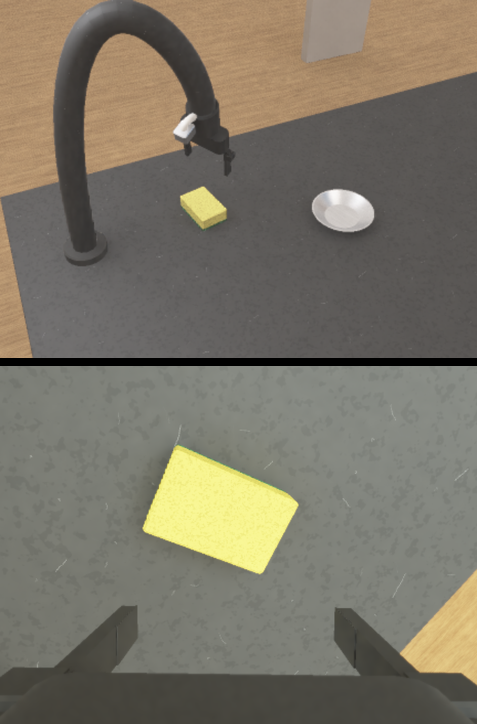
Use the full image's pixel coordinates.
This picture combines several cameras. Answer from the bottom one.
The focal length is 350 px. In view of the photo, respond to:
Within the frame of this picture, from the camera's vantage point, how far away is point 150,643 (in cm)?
33.0

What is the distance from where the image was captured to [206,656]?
345mm

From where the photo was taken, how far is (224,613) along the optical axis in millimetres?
328

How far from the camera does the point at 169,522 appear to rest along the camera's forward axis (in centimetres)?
24.9

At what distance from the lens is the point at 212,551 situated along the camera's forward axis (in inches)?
10.36

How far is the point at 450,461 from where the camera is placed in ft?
0.98

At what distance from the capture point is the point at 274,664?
1.183 ft

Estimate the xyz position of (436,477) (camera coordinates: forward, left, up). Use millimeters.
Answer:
(304, -173, 60)

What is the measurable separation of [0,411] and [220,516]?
6.74 inches

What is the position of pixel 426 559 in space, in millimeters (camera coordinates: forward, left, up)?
(336, -179, -13)

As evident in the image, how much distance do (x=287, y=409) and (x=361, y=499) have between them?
0.10 metres

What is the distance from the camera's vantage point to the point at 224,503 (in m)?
0.25

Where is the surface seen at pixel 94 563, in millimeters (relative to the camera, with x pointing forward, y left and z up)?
(290, 121, -15)

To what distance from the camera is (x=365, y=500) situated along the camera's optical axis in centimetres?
30.3
